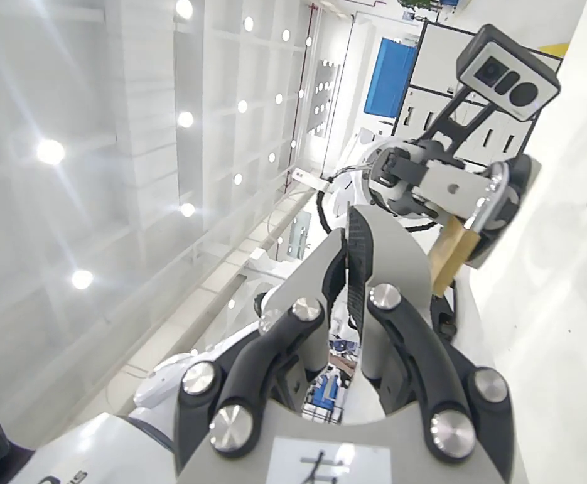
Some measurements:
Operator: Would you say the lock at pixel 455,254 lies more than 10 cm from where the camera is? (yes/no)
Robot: yes
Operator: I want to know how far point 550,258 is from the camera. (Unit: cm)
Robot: around 31.1 cm
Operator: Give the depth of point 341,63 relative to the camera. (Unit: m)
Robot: around 5.624 m
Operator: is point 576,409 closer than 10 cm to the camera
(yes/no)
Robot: no
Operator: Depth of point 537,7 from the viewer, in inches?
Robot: around 75.4 in
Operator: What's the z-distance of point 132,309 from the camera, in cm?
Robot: around 422.0 cm
